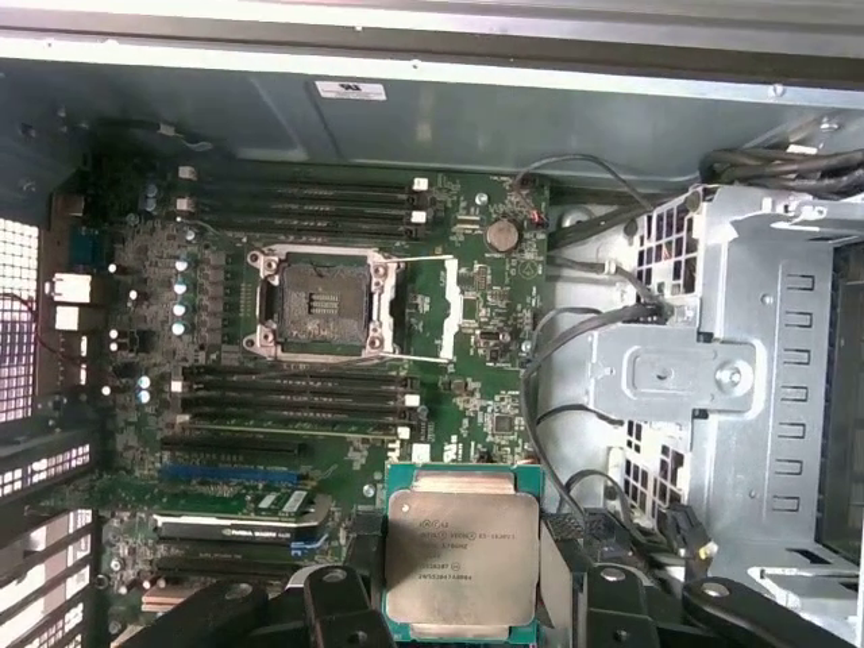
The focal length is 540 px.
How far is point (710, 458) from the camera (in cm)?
27.5
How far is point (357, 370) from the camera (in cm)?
35.3
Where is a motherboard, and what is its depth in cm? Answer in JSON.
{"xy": [316, 327], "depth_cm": 35.0}
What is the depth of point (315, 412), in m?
0.351
